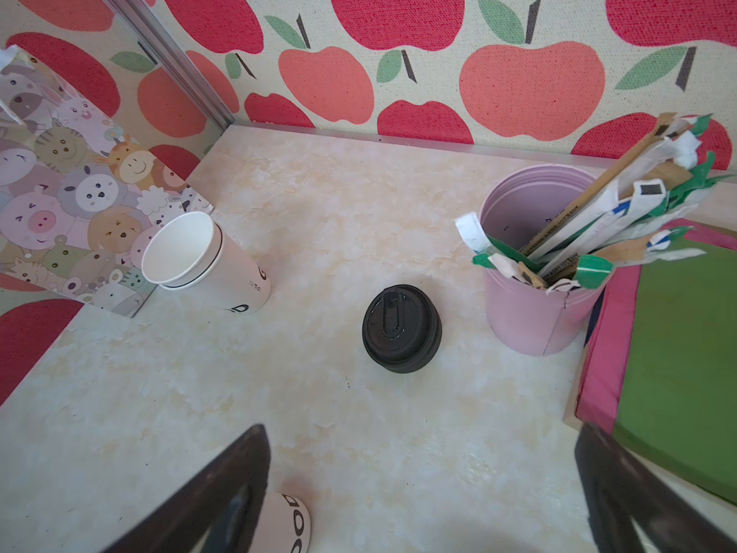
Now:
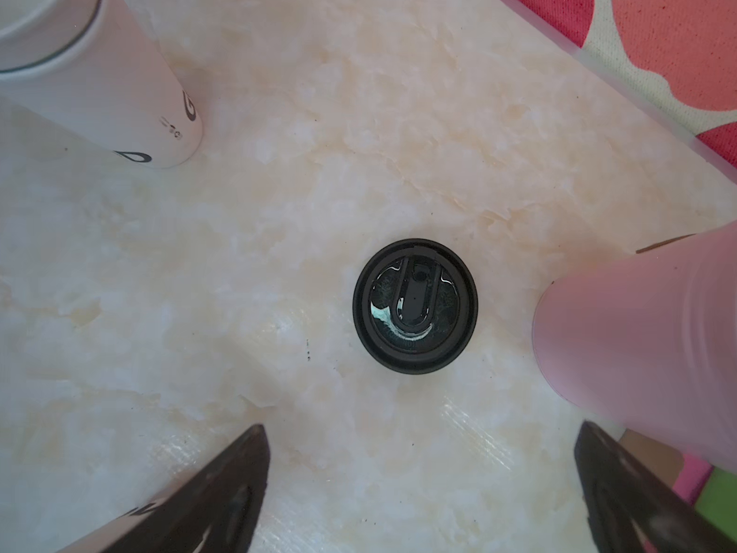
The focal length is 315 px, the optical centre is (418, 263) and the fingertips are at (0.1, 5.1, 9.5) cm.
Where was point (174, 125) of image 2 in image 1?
[256, 284]
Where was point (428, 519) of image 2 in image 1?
[450, 471]
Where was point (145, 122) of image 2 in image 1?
[243, 286]
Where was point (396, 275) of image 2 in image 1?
[378, 309]
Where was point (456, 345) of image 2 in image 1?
[425, 334]
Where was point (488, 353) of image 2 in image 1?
[461, 342]
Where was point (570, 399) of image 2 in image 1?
[528, 352]
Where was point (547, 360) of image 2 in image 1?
[503, 333]
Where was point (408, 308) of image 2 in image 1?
[389, 324]
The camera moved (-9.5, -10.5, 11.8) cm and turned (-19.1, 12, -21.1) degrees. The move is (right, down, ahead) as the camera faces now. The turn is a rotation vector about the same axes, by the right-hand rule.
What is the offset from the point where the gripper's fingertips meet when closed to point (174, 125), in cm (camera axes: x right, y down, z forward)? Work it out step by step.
In image 1: (256, 284)
Lens distortion: small, but non-square pixels can throw off triangulation
Estimated depth ≈ 22.3 cm
Right of the camera ≈ -17.3 cm
Down from the camera ≈ -9.1 cm
Offset = (right, down, depth) − fingertips = (-17.3, -9.1, 22.3) − (0.1, 5.1, 9.5) = (-17.4, -14.2, 12.8) cm
Between the fingers? no
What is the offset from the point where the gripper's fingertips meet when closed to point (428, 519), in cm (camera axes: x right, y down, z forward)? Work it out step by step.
In image 1: (450, 471)
Lens distortion: small
Corrected for the turn = (450, 471) rotated by (19.1, -12, 21.1) degrees = (335, 335)
Shift in y = 335 − 519 = -184 px
Pixels from centre = 335 − 263 = 72 px
Depth = (focal length × move down − pixels from centre × move ahead) / shift = (315 × (-10.5) − 72 × 11.8) / (-184) = (-3307.5 − 849.6) / (-184) = -4157.1 / (-184) = 22.6 cm
Right of the camera ≈ 0.7 cm
Down from the camera ≈ 17.1 cm
Offset = (right, down, depth) − fingertips = (0.7, 17.1, 22.6) − (0.1, 5.1, 9.5) = (0.6, 12.0, 13.1) cm
Between the fingers? no
